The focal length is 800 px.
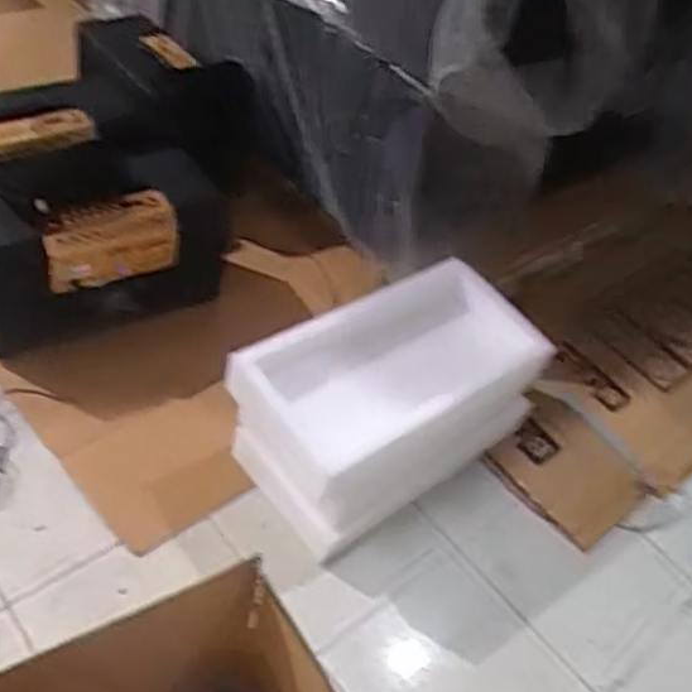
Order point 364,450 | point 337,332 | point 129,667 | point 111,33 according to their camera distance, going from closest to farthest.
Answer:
point 129,667, point 364,450, point 337,332, point 111,33

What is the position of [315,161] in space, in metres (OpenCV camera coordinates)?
(-0.075, -0.451, 1.950)

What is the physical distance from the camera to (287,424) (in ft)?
4.76

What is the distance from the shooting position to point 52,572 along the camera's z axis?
146.2 cm

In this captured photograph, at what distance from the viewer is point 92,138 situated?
1.71 m

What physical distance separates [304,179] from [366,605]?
105.2cm

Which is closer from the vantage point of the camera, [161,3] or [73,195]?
[73,195]

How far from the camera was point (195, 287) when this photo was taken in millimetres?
1804

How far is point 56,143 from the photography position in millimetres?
1753

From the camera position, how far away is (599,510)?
176.1cm

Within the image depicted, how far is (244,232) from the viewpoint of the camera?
2062 mm

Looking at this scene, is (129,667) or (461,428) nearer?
(129,667)

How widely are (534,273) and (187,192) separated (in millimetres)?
941

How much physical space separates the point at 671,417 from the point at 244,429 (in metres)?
1.07

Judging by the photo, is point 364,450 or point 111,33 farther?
point 111,33

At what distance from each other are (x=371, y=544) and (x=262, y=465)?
271 mm

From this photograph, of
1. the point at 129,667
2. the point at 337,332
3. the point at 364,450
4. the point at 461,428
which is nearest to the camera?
the point at 129,667

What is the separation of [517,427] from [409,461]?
1.427ft

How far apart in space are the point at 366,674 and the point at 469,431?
0.49m

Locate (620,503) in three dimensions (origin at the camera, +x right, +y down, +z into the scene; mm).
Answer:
(607, 347, 1777)

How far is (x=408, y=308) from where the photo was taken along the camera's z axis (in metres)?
1.67

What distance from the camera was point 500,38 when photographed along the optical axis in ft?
4.78

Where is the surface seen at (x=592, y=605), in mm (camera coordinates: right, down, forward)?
(498, 523, 1624)
